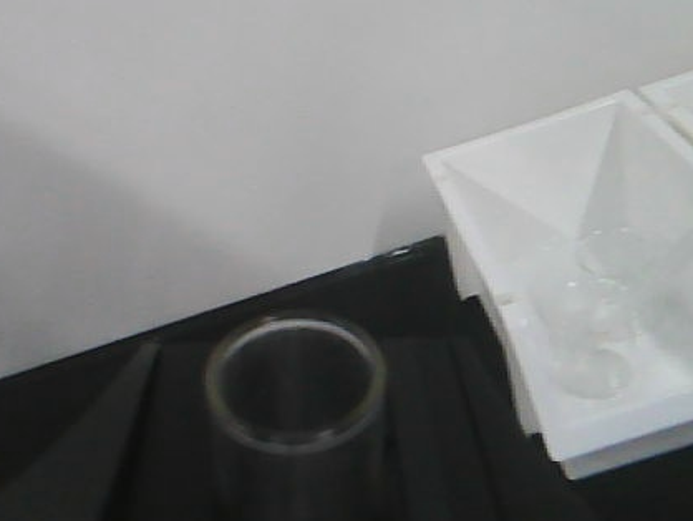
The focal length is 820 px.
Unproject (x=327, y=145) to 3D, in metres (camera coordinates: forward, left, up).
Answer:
(0.644, 0.015, 0.091)

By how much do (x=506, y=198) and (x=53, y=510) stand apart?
1.842ft

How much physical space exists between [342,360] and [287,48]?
0.53m

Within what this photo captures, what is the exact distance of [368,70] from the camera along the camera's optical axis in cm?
61.2

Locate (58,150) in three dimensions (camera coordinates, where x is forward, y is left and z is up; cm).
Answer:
(60.9, 21.9, 8.4)

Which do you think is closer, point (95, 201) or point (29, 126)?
point (29, 126)

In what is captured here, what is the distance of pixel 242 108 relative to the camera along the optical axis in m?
0.61

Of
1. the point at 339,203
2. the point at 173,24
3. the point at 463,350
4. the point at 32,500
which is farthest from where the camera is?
the point at 339,203

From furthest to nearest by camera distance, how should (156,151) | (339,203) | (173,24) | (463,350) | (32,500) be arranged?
(339,203), (156,151), (173,24), (463,350), (32,500)

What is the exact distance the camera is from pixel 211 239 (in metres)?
0.68

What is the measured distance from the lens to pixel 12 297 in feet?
2.22

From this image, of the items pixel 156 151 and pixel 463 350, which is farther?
pixel 156 151

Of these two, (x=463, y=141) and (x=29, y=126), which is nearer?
(x=29, y=126)

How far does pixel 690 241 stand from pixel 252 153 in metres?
0.32

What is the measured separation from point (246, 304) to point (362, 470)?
630 millimetres

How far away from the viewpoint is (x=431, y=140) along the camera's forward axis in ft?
2.15

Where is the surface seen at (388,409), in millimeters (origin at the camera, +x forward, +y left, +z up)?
(101, -5, -18)

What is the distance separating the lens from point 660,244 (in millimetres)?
550

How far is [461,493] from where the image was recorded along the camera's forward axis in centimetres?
9.0

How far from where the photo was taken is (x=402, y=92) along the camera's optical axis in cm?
62.6

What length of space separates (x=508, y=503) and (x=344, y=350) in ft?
0.08

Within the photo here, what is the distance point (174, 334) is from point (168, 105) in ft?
0.68

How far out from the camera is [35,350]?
0.71 meters
